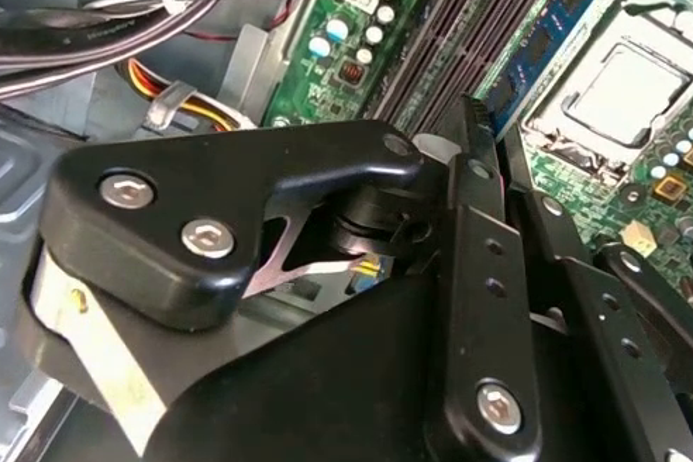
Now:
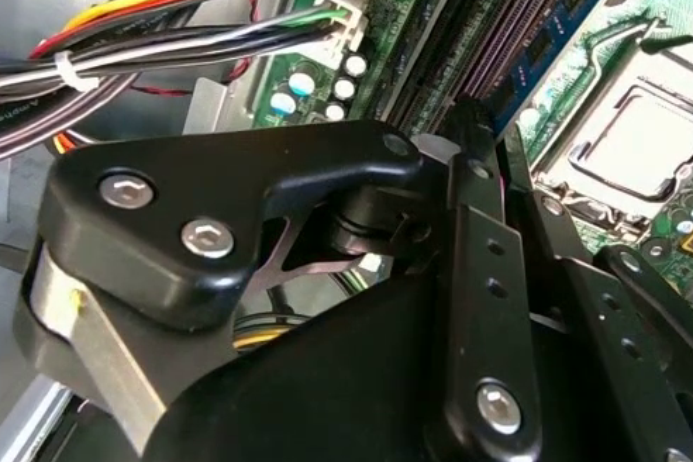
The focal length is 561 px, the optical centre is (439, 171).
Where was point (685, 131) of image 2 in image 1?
[659, 85]
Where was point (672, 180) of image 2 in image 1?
[648, 130]
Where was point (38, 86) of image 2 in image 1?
[136, 7]
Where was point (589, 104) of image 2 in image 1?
[580, 59]
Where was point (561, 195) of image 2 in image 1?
[553, 141]
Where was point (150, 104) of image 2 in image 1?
[193, 50]
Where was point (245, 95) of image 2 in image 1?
[282, 43]
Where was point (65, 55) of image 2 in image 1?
out of view
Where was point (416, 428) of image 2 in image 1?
on the gripper
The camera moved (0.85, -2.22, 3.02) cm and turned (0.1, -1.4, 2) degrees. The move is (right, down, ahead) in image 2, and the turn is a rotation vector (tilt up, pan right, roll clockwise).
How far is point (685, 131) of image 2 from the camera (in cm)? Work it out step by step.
Match in image 1: (659, 85)
Lens distortion: small
Without the rotation = (659, 85) rotated by (-0.1, 1.4, -2) degrees = (672, 77)
Disparity in y = 77 − 131 = -54 px
Pixels from centre = 77 − 171 = -94 px
Depth = (focal length × move down − pixels from centre × move ahead) ÷ disparity = (561 × (-2.22) − (-94) × 3.02) ÷ (-54) = (-1245.42 − (-283.88)) ÷ (-54) = -961.54 ÷ (-54) = 17.8 cm
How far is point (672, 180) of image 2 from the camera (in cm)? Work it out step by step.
Match in image 1: (648, 130)
Lens distortion: small
Without the rotation = (648, 130) rotated by (-0.1, 1.4, -2) degrees = (662, 123)
Disparity in y = 123 − 180 = -57 px
Pixels from centre = 123 − 171 = -48 px
Depth = (focal length × move down − pixels from centre × move ahead) ÷ disparity = (561 × (-2.22) − (-48) × 3.02) ÷ (-57) = (-1245.42 − (-144.96)) ÷ (-57) = -1100.46 ÷ (-57) = 19.3 cm
